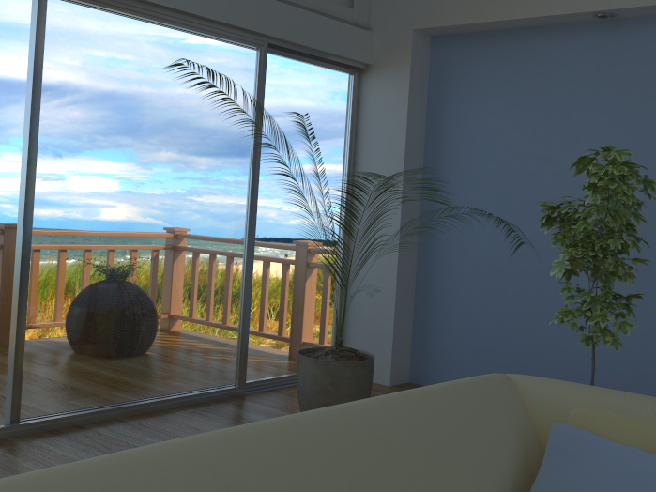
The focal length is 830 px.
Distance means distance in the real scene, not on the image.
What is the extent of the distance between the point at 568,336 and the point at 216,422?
6.40ft

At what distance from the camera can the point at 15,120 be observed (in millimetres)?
3630

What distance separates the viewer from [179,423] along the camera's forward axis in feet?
13.4

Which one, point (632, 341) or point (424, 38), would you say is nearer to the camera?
point (632, 341)

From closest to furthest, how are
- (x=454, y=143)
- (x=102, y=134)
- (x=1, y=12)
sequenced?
(x=1, y=12)
(x=102, y=134)
(x=454, y=143)

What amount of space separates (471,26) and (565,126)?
84 cm

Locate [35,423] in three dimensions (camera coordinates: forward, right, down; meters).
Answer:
(3.82, -1.29, 0.78)

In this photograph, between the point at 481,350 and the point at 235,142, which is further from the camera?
the point at 481,350

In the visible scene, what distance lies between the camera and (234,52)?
177 inches

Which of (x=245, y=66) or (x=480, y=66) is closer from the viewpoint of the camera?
(x=245, y=66)

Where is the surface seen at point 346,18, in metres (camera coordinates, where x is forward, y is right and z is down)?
(5.10, 0.12, -1.41)

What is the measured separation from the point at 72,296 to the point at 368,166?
210 centimetres

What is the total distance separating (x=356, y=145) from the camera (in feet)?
17.5

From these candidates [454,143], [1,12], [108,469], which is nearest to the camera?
[108,469]

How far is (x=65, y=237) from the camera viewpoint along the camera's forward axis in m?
3.85

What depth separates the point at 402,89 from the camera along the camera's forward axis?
5.10m

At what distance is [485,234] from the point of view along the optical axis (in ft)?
16.1

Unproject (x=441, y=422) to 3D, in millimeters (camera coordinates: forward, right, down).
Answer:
(1915, 261, 405)

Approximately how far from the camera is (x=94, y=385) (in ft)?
13.2

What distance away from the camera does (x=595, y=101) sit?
446cm

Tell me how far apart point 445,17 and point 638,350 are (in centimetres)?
221

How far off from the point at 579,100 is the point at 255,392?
245cm

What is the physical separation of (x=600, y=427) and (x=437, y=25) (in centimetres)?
343
